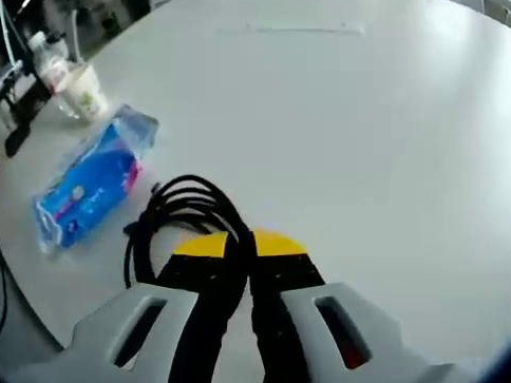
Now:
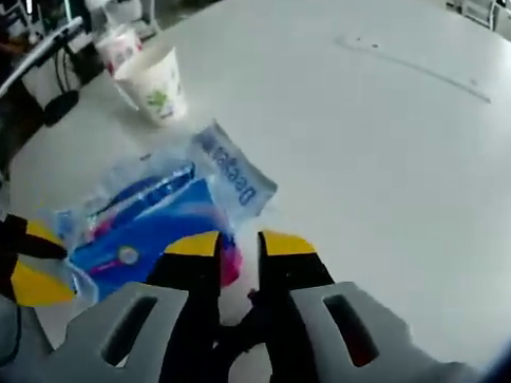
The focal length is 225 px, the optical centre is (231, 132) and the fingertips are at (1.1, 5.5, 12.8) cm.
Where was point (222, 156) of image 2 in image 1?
[127, 118]
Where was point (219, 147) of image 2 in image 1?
[125, 114]
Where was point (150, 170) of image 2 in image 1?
[87, 146]
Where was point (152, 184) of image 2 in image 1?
[89, 151]
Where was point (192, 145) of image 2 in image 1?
[112, 121]
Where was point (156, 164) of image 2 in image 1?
[90, 141]
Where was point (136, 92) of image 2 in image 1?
[72, 98]
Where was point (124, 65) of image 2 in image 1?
[61, 83]
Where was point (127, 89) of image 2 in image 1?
[66, 97]
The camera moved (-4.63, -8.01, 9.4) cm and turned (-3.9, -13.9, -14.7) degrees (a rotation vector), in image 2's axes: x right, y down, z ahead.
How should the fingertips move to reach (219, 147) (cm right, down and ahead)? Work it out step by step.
In image 1: (125, 114)
Lens distortion: small
Corrected for the turn = (125, 114) rotated by (3.9, 13.9, 14.7) degrees = (194, 82)
Shift in y = 82 - 147 = -65 px
Pixels from centre = 82 - 132 = -50 px
Depth = (focal length * move down - pixels from centre * move ahead) / shift = (225 * (-8.01) - (-50) * 9.4) / (-65) = (-1802.25 - (-470)) / (-65) = -1332.25 / (-65) = 20.5 cm
Right of the camera = (x - centre x) * depth / focal length = (219 - 231) * 20.5 / 225 = -1.1 cm
Down from the camera = (y - centre y) * depth / focal length = (147 - 132) * 20.5 / 225 = 1.4 cm
From the fingertips = (right, down, depth) - fingertips = (-1.1, 1.4, 20.5) - (1.1, 5.5, 12.8) = (-2.2, -4.1, 7.7) cm
Is that point where the fingertips would close? no
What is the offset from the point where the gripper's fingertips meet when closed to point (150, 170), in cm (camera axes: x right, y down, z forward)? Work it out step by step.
In image 1: (87, 146)
Lens distortion: too large to triangulate
Depth ≈ 20.7 cm
Right of the camera ≈ -7.9 cm
Down from the camera ≈ 3.7 cm
From the fingertips = (right, down, depth) - fingertips = (-7.9, 3.7, 20.7) - (1.1, 5.5, 12.8) = (-9.0, -1.8, 7.9) cm
Is that point where the fingertips would close? no
